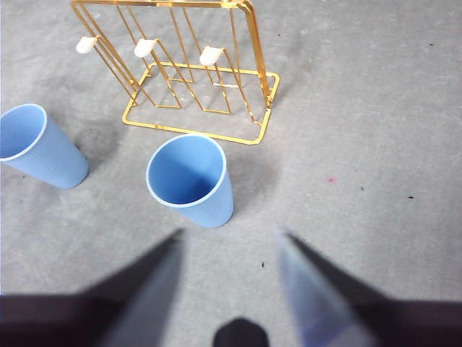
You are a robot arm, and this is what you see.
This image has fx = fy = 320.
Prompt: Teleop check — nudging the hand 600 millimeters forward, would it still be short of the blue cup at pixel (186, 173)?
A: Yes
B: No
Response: B

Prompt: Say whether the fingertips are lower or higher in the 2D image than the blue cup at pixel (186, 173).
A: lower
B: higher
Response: A

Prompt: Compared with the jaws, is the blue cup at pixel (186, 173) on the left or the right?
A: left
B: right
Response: A

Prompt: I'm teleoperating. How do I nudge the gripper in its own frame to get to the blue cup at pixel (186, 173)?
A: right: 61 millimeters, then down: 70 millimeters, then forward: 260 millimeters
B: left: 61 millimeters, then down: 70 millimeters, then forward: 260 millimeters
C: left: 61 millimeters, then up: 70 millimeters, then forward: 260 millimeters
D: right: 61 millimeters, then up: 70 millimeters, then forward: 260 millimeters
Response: B

